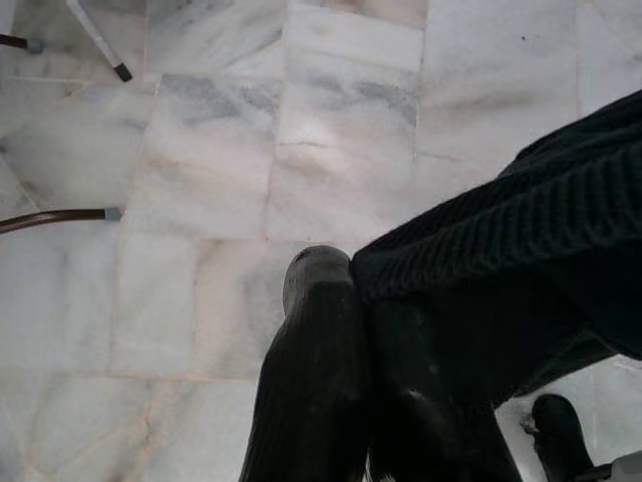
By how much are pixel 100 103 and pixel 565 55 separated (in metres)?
0.971

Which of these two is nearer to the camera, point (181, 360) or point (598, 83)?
point (181, 360)

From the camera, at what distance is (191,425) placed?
663 millimetres

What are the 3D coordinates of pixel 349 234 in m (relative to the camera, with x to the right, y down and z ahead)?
(0.044, -0.012, 0.736)

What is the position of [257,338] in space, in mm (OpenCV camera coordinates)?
(-117, 167, 694)

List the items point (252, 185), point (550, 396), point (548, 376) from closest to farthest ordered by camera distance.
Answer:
point (548, 376)
point (550, 396)
point (252, 185)

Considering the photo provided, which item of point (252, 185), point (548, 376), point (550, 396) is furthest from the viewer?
point (252, 185)

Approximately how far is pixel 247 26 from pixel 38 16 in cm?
46.7

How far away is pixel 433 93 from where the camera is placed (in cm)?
81.0

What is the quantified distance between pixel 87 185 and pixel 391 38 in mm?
682

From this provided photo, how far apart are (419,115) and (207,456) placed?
717 mm

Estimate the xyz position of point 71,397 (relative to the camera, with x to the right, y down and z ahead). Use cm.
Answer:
(-42.8, 26.3, 67.8)

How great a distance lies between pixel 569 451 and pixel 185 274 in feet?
2.183

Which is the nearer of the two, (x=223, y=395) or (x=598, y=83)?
(x=223, y=395)

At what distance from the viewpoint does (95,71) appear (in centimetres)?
84.7

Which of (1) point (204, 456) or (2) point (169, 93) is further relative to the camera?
(2) point (169, 93)

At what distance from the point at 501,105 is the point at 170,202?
0.674 m

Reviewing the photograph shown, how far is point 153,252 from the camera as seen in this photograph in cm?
73.5

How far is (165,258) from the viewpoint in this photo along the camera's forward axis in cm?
73.1

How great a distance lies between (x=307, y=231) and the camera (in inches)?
29.07

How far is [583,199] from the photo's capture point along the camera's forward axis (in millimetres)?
70

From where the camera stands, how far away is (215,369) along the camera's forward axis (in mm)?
683

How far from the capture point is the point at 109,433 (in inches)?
26.11
